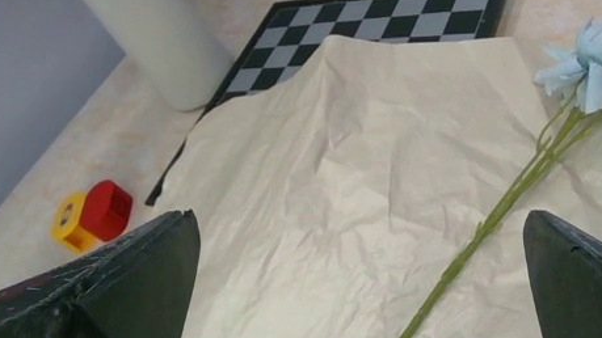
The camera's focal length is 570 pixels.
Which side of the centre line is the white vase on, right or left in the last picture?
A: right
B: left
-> B
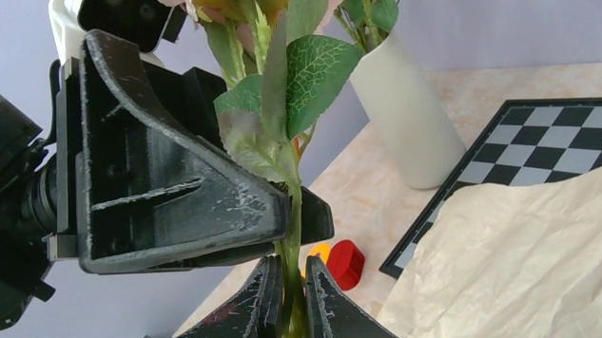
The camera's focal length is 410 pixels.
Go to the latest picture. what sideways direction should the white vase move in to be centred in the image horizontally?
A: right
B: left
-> B
